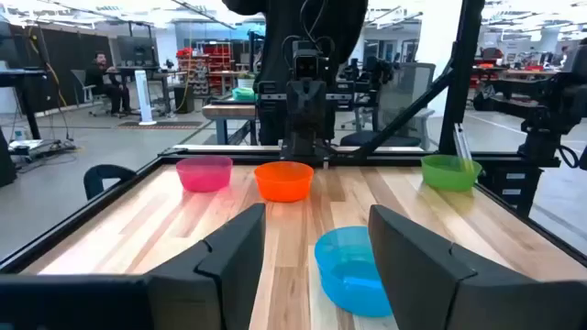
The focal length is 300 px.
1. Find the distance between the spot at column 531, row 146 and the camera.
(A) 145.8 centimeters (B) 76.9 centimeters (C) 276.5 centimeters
B
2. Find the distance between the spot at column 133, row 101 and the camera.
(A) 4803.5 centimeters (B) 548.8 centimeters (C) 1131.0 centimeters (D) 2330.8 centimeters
B
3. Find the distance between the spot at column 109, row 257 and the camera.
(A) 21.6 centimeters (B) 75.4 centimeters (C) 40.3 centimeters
C
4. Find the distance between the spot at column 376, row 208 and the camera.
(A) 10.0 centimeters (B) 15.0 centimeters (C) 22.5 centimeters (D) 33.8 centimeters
A
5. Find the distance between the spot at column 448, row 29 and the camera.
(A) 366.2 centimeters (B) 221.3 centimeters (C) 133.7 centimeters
A
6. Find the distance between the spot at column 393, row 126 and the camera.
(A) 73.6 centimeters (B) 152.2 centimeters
A
